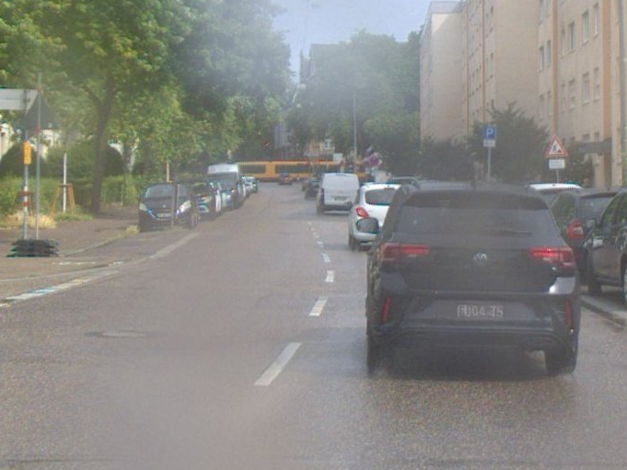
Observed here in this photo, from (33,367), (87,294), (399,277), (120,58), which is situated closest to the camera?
(399,277)

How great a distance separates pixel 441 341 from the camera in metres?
11.5

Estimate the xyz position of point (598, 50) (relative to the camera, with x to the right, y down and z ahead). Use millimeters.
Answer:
(12596, -7825, 64770)

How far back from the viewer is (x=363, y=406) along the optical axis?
10718 millimetres

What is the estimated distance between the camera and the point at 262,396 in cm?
1121

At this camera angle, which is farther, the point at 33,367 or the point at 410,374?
the point at 33,367

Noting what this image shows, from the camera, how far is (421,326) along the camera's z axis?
37.6 ft

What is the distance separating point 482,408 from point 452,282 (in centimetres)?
94

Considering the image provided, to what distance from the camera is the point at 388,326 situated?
38.1 ft

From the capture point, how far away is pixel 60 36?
36.6m

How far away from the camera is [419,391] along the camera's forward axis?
11.4m

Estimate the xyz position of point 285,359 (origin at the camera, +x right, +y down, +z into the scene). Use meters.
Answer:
(-0.20, 0.91, 11.55)

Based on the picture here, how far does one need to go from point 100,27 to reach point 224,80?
76.3 ft

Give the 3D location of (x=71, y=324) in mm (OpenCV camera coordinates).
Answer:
(-2555, 901, 16254)

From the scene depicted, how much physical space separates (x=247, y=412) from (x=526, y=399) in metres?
2.31

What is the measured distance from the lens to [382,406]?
1086cm

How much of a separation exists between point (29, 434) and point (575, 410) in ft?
13.9

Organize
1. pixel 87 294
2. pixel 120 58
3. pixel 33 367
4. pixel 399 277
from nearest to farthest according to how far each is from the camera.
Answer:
1. pixel 399 277
2. pixel 33 367
3. pixel 87 294
4. pixel 120 58

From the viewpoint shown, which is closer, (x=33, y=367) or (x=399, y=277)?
(x=399, y=277)

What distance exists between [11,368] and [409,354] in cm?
342

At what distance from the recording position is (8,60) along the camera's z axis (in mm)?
34135

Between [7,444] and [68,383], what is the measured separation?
2.55 metres
